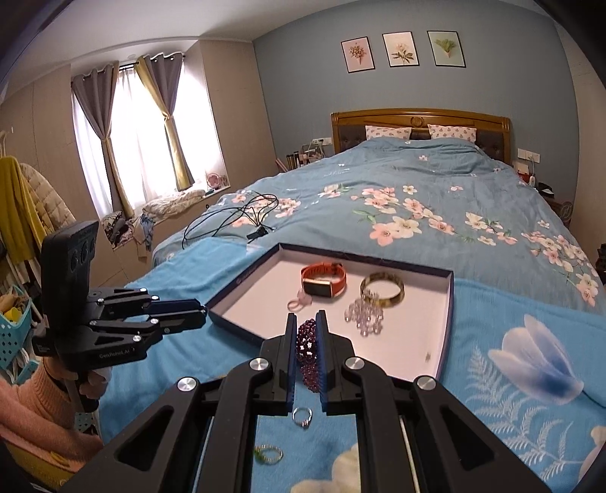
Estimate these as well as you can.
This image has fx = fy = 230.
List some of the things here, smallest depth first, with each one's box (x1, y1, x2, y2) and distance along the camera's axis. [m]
- silver ring: [254, 444, 283, 465], 0.155 m
- white shallow box: [207, 244, 453, 381], 0.233 m
- brown bangle: [360, 272, 405, 308], 0.294 m
- orange smartwatch: [301, 263, 347, 298], 0.321 m
- pink hair tie: [287, 289, 312, 312], 0.323 m
- black cable: [181, 191, 279, 250], 0.945 m
- patterned pillow: [428, 124, 476, 143], 1.322 m
- patterned pillow: [365, 126, 412, 140], 1.852 m

